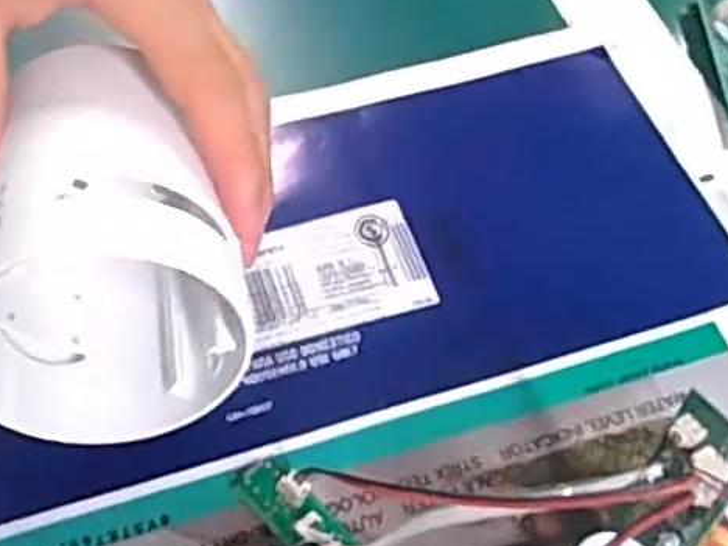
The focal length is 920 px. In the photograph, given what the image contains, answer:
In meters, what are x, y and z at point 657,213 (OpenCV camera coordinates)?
(0.105, -0.021, 0.338)

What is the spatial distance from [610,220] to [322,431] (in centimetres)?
13.1

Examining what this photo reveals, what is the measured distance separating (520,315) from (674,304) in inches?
2.06

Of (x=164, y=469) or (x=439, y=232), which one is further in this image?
(x=439, y=232)

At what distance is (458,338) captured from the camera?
1.026 feet

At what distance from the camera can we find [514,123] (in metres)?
0.355

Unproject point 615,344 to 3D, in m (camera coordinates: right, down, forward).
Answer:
(0.083, 0.024, 0.312)

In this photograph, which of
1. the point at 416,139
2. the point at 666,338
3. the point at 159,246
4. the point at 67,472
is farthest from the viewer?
the point at 416,139

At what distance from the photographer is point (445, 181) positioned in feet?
1.125

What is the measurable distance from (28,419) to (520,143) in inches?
7.92

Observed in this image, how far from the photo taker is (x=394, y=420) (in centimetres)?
29.3

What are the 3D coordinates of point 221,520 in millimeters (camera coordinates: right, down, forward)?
(-42, 73, 275)

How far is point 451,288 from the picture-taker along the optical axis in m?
0.322

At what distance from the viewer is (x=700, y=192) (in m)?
0.342

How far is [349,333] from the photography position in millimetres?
309

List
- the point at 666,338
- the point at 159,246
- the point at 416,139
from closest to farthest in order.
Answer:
the point at 159,246, the point at 666,338, the point at 416,139

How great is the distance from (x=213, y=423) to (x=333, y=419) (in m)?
0.038

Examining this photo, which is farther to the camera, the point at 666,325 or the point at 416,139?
the point at 416,139

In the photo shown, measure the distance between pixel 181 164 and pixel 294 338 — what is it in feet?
0.277

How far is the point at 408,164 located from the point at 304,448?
11.9 centimetres

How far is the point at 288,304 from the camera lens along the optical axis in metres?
0.314

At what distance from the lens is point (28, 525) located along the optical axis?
0.885 ft

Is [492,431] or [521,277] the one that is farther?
[521,277]
